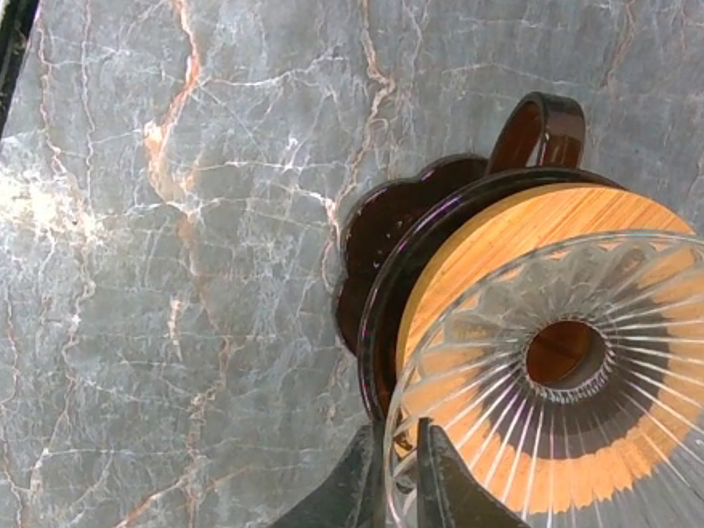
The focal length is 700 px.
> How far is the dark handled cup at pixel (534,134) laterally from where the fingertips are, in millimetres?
38 millimetres to the right.
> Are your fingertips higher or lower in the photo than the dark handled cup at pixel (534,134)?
Lower.
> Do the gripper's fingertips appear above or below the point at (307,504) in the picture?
Above.
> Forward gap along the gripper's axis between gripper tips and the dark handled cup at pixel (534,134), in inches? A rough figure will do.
4 inches.
